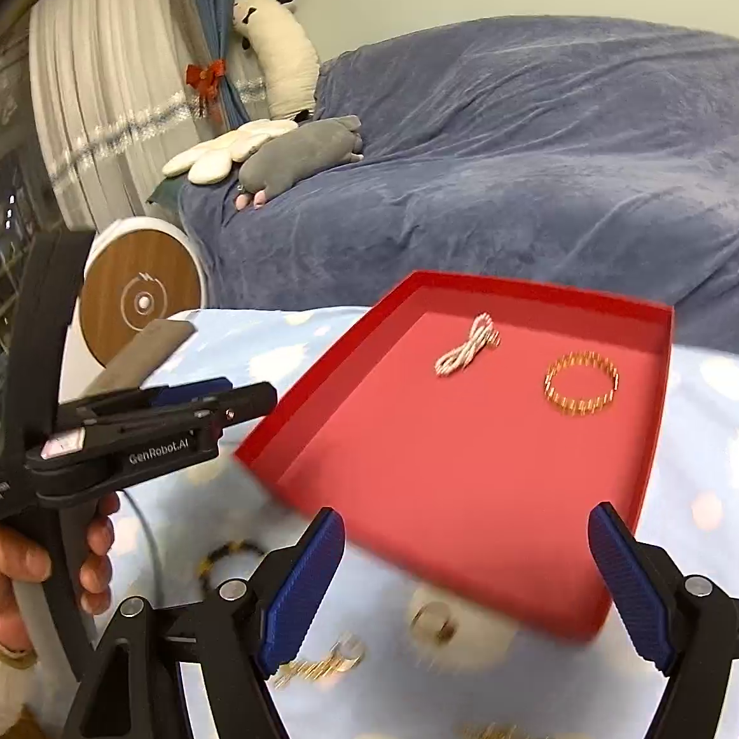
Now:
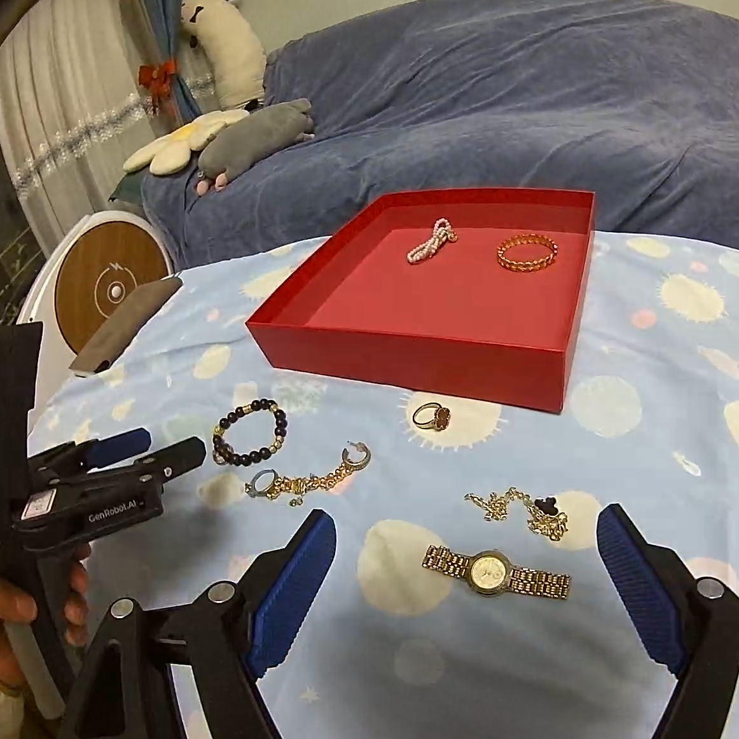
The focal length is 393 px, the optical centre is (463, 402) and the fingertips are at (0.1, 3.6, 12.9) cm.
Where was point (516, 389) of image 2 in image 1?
[541, 604]
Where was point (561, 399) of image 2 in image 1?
[590, 637]
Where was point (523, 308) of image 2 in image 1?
[568, 476]
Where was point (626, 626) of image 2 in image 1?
out of view
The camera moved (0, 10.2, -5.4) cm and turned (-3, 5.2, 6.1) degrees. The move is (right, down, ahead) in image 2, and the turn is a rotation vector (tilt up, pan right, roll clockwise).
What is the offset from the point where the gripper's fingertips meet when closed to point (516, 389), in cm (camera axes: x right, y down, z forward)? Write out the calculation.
Same point in image 1: (541, 604)
Lens distortion: too large to triangulate
Depth: about 22.5 cm
Right of the camera = (x - centre x) * depth / focal length = (516 - 463) * 22.5 / 393 = 3.0 cm
Down from the camera = (y - centre y) * depth / focal length = (389 - 402) * 22.5 / 393 = -0.7 cm
From the fingertips = (right, down, depth) - fingertips = (3.0, -0.7, 22.5) - (0.1, 3.6, 12.9) = (2.9, -4.3, 9.6) cm
Between the fingers? no
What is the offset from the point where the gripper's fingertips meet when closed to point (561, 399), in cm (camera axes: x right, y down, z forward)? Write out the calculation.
Same point in image 1: (590, 637)
Lens distortion: too large to triangulate
Depth: about 22.0 cm
Right of the camera = (x - centre x) * depth / focal length = (561 - 463) * 22.0 / 393 = 5.5 cm
Down from the camera = (y - centre y) * depth / focal length = (399 - 402) * 22.0 / 393 = -0.2 cm
From the fingertips = (right, down, depth) - fingertips = (5.5, -0.2, 22.0) - (0.1, 3.6, 12.9) = (5.4, -3.8, 9.1) cm
Between the fingers? no
